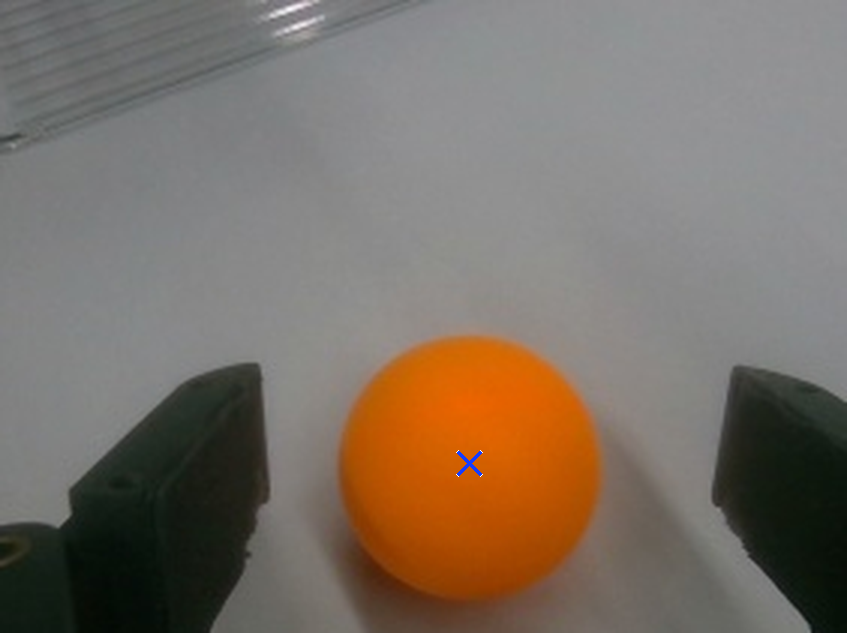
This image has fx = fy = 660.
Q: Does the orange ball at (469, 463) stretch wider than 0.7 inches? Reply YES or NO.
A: YES.
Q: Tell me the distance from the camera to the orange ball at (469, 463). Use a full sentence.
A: The depth of the orange ball at (469, 463) is 3 inches.
